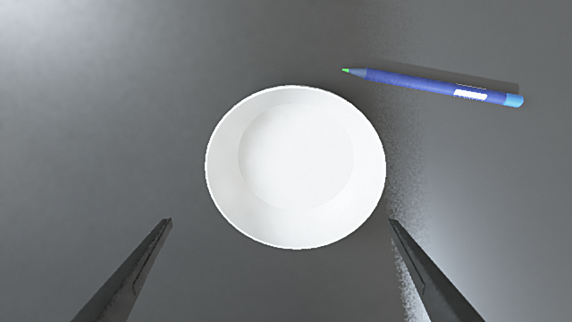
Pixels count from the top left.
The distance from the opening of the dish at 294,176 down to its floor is 2.6 centimeters.
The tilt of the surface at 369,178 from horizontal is 55 deg.
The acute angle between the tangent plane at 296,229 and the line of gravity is 35 deg.
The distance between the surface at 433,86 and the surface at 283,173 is 11.7 centimeters.
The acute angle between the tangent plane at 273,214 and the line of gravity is 50 deg.
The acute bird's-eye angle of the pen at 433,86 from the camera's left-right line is 9 deg.
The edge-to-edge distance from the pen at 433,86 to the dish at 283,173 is 2.0 centimeters.
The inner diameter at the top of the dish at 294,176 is 11.6 centimeters.
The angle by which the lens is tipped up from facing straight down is 24 deg.
